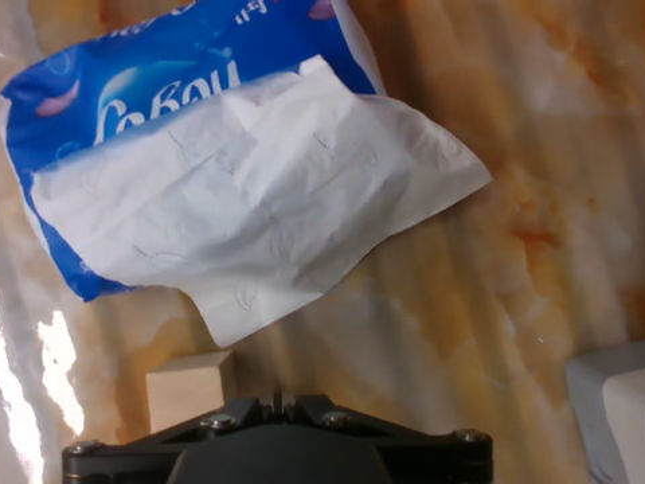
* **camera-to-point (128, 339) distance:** 27.0 centimeters
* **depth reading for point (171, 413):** 23.8 centimeters
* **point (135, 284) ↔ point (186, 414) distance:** 5.5 centimeters
